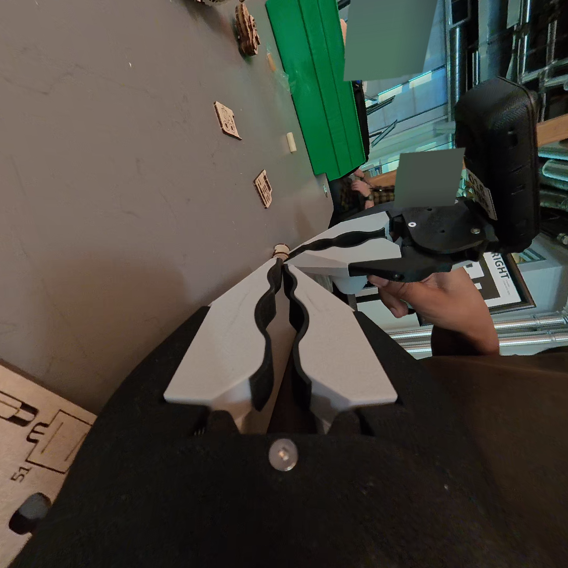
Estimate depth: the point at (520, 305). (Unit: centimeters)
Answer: It's about 72.1 centimeters away.
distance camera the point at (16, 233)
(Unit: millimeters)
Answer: Estimated at 76 millimeters.
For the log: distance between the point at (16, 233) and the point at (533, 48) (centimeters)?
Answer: Around 523.3 centimeters, point to point.
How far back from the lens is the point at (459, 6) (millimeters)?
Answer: 4330 millimeters, roughly.
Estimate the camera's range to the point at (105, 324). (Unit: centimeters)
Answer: About 9.4 centimeters.
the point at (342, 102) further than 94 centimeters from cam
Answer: no
